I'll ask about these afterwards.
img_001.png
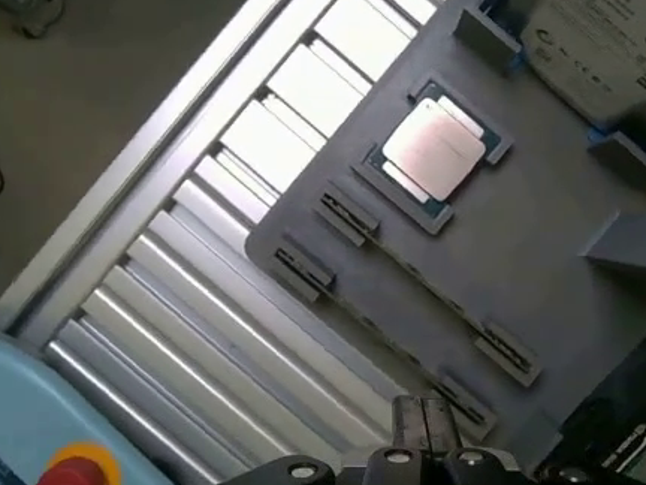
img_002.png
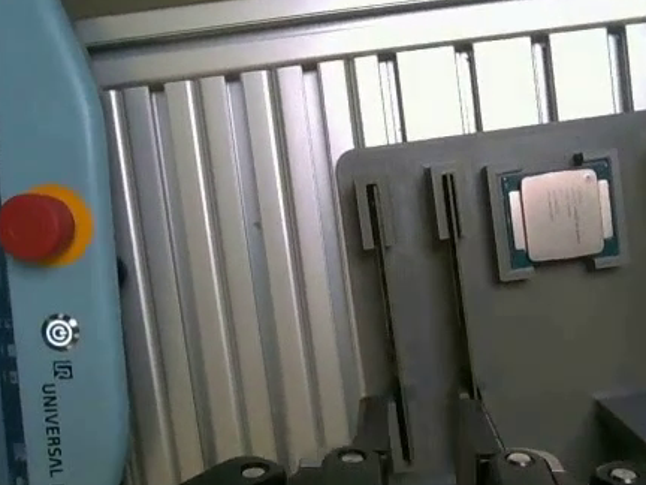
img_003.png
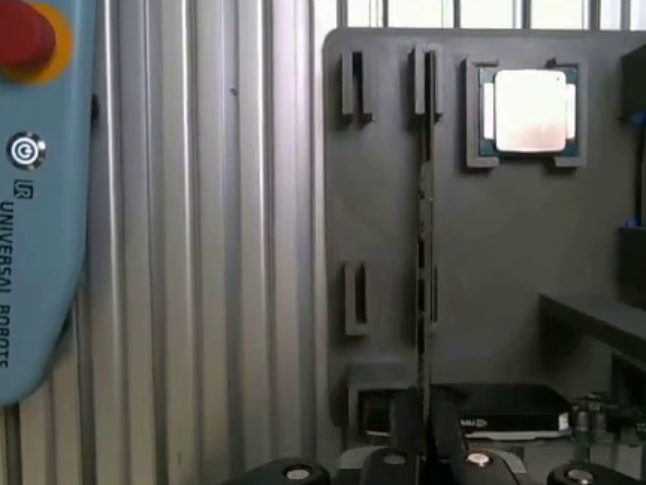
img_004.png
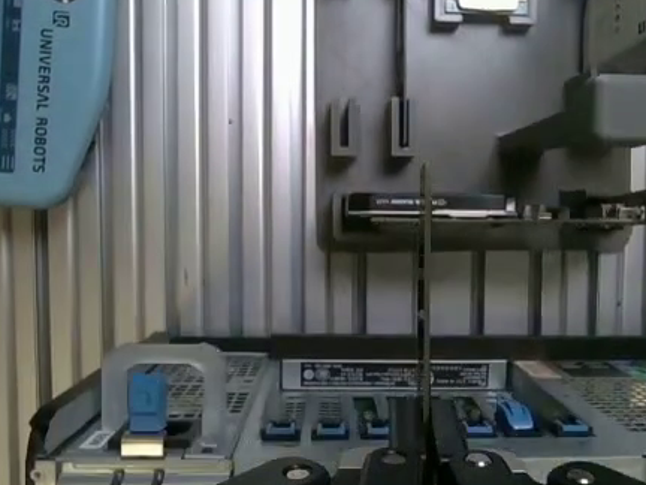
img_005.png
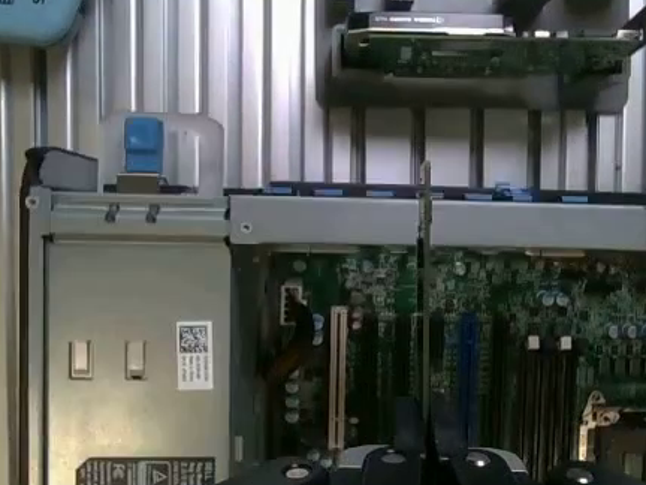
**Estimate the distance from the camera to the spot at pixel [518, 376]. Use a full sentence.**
Measured from the camera, the spot at pixel [518, 376] is 0.367 metres away.

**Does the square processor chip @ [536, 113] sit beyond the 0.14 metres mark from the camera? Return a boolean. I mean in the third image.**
true

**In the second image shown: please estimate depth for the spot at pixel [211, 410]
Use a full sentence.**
The distance from the camera to the spot at pixel [211, 410] is 0.321 metres.

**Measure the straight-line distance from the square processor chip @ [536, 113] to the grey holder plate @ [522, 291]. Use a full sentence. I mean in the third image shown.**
The actual distance between the square processor chip @ [536, 113] and the grey holder plate @ [522, 291] is close to 0.095 metres.

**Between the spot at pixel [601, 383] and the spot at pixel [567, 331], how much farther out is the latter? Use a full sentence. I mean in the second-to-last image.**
How much farther the spot at pixel [567, 331] is than the spot at pixel [601, 383] from the camera: 0.079 metres.

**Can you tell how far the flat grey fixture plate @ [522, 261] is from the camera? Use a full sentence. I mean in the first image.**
The camera is separated from the flat grey fixture plate @ [522, 261] by 0.308 metres.

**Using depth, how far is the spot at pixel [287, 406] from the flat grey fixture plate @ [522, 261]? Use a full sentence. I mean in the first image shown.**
A string stretched from the spot at pixel [287, 406] to the flat grey fixture plate @ [522, 261] would measure 0.153 metres.

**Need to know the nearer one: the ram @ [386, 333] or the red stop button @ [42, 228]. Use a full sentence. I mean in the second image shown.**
Comparing how far the ram @ [386, 333] and the red stop button @ [42, 228] are from the camera, the nearer is the red stop button.

